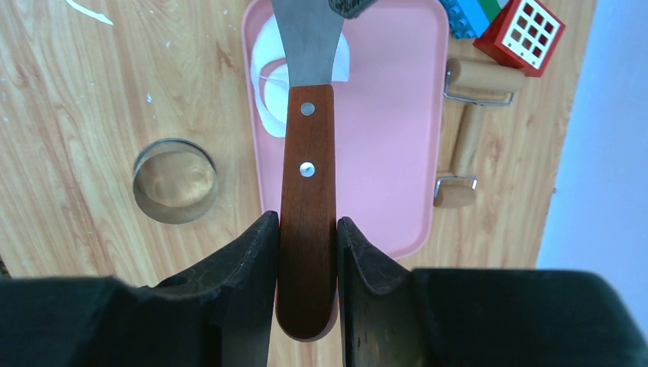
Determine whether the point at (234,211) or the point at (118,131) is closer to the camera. The point at (118,131)
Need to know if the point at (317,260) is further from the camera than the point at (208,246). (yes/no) No
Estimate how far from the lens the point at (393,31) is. 33.7 cm
